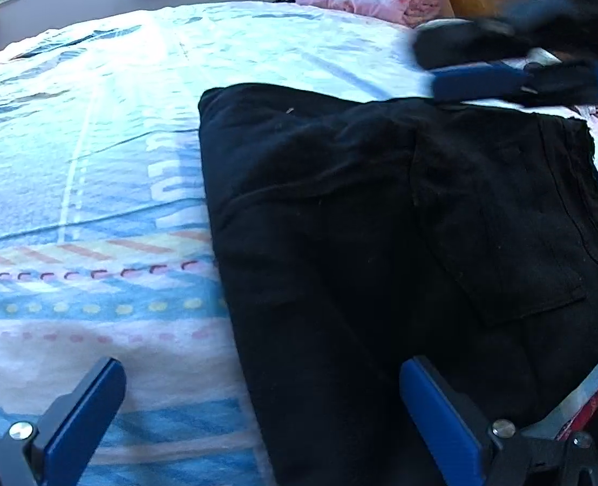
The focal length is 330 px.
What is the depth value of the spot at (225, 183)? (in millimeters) 138
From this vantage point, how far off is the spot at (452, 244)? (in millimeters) 129
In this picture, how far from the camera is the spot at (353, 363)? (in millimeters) 101
